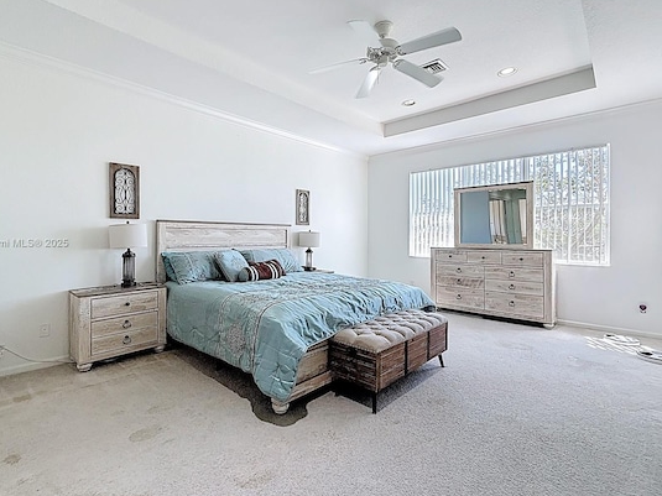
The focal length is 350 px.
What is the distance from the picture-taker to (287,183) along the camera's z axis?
17.9 feet

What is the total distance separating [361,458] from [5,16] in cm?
383

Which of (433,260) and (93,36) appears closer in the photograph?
(93,36)

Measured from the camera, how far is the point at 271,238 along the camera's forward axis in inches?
202

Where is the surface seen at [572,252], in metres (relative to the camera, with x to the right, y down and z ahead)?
(3.17, 0.06, 4.88)

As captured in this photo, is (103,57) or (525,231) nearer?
(103,57)

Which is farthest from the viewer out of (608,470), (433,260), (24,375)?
(433,260)

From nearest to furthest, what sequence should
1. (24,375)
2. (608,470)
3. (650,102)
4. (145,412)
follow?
(608,470)
(145,412)
(24,375)
(650,102)

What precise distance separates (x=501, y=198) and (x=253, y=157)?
12.0 ft

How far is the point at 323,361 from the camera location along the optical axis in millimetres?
2626

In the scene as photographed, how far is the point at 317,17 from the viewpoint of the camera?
9.20 ft

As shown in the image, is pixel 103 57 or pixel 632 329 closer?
pixel 103 57

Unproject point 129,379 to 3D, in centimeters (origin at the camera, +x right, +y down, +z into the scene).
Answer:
(-171, 110, 283)

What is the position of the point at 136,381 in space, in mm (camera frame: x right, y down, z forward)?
(-1617, 1105, 2784)

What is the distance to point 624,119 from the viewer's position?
4503mm

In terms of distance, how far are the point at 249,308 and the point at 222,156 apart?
2646 millimetres

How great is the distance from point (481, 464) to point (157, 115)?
4.25 m

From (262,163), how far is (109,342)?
306 cm

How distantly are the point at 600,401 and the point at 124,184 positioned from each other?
182 inches

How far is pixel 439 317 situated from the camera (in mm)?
3303

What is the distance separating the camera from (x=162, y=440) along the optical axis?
1.99 meters

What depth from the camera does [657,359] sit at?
3574 mm

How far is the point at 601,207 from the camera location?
15.3 feet
